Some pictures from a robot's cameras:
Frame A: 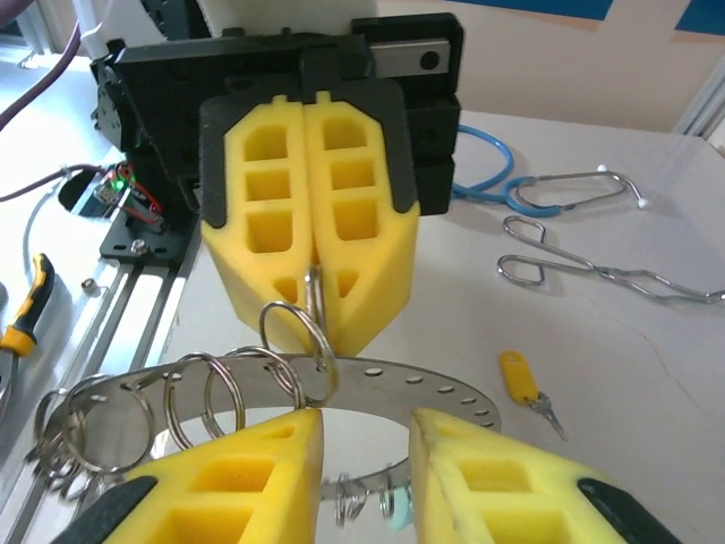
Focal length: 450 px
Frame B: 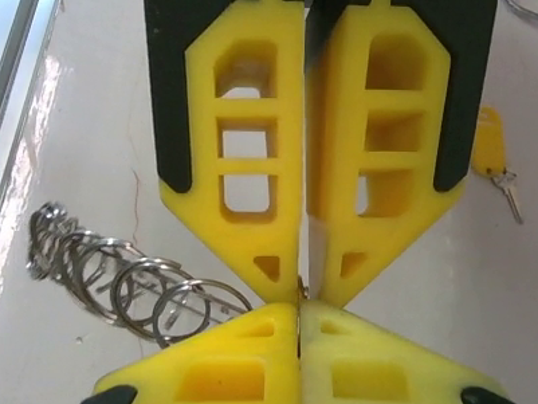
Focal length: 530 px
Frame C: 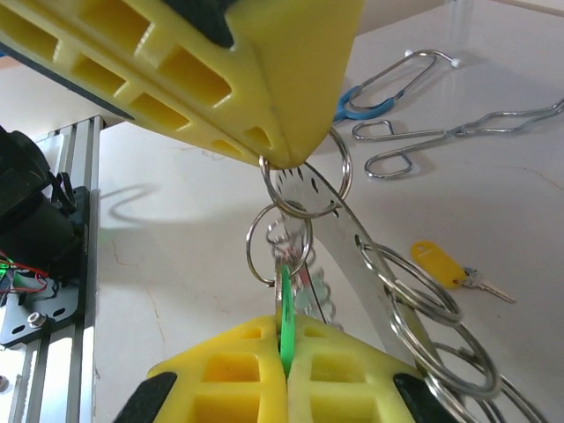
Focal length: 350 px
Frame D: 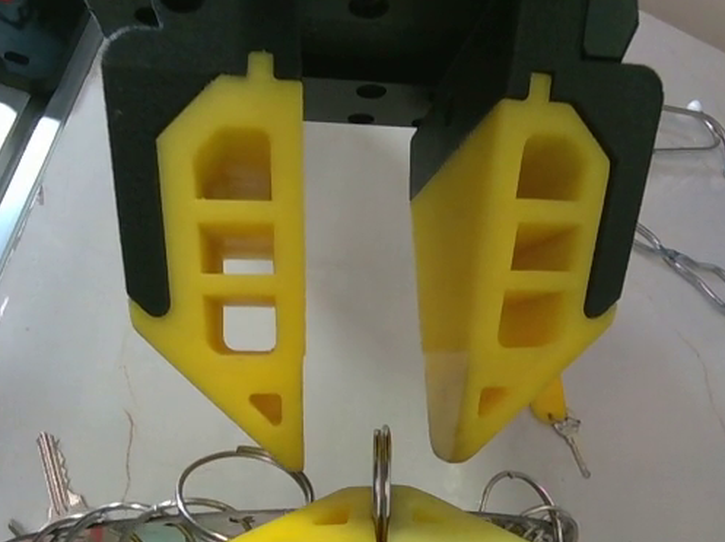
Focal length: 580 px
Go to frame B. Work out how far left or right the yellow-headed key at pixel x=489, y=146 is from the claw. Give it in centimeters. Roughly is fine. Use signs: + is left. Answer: -12
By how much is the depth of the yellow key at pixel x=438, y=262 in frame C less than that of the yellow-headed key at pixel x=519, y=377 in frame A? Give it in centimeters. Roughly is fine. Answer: 8
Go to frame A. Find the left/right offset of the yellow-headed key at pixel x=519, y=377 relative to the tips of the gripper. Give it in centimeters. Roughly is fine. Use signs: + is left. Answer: -12
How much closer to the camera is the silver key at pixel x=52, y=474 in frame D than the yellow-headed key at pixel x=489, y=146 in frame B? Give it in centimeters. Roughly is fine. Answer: 12
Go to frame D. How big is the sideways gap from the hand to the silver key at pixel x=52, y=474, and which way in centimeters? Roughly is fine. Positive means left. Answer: 12
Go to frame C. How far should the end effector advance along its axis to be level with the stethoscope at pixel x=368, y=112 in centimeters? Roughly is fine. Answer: 36
